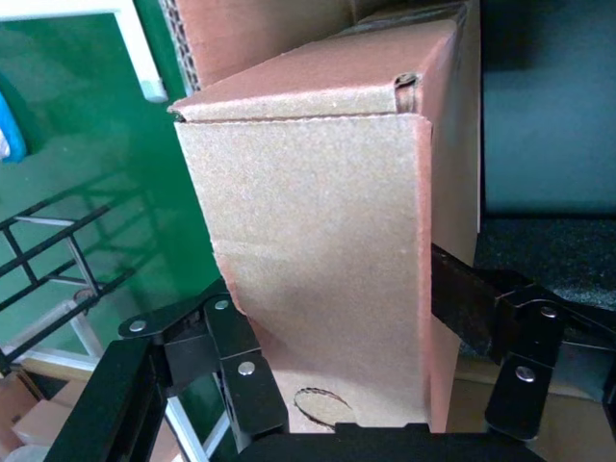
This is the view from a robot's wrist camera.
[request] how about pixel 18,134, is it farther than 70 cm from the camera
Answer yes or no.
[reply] yes
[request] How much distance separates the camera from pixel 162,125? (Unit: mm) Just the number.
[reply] 1257
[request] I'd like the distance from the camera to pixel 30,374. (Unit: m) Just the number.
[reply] 1.375
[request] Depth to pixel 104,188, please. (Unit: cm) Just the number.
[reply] 150.0
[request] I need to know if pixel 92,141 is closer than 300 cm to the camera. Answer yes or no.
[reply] yes
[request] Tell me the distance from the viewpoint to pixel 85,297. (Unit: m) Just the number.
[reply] 1.726
